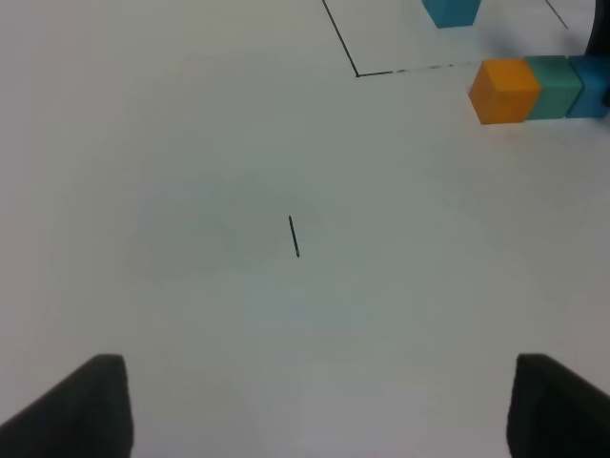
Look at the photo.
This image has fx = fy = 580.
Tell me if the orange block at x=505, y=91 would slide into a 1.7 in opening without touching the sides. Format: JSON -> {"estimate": false}
